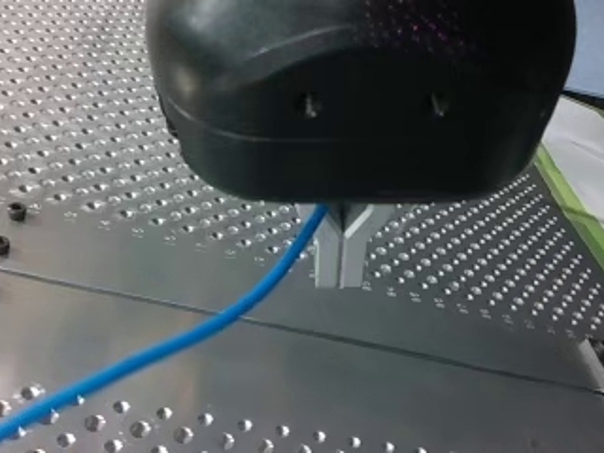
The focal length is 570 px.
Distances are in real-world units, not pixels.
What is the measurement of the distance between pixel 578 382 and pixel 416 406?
0.152 metres

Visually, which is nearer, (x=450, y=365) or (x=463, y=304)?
(x=450, y=365)

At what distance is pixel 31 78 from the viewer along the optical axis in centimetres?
44.3

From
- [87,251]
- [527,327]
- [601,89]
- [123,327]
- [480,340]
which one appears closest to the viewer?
[123,327]

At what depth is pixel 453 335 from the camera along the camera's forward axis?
15.65 inches

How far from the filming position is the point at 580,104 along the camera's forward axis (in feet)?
3.467

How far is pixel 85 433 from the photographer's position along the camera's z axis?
24.8 cm

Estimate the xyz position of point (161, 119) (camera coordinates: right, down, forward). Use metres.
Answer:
(-0.113, -0.086, 0.465)

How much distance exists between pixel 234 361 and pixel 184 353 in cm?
2.8

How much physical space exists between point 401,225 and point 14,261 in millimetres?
297

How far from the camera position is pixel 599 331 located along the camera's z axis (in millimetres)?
473

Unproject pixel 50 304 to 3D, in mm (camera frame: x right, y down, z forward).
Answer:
(-129, 40, 292)

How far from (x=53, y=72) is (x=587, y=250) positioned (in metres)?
0.523

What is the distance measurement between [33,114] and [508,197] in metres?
0.456

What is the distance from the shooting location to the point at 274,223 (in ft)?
1.368

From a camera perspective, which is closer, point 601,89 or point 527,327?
point 527,327

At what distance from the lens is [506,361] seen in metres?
0.397

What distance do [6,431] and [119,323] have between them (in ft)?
0.253

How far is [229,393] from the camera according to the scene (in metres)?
0.291

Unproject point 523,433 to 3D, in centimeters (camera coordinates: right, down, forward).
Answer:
(13.6, 12.7, 35.0)

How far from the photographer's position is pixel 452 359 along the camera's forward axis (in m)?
0.377

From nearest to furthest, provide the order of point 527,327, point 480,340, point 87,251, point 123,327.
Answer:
1. point 123,327
2. point 87,251
3. point 480,340
4. point 527,327

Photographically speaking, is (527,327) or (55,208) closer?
(55,208)
